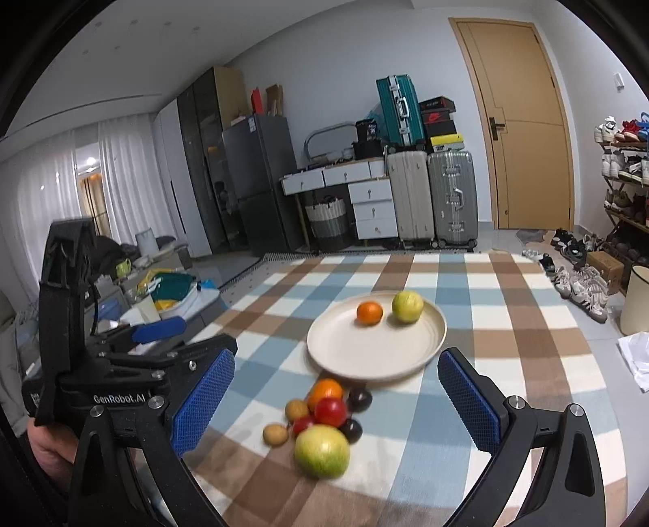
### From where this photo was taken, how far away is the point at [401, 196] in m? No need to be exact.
1.9 metres

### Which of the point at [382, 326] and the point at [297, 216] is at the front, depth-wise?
The point at [382, 326]

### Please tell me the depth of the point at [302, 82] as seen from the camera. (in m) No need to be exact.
2.1 metres

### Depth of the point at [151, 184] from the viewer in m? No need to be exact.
2.7 metres

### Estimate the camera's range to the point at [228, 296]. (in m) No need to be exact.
1.9 metres

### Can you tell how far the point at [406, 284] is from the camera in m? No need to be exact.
0.5 metres

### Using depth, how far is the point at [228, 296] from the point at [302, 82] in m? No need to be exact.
2.4 metres

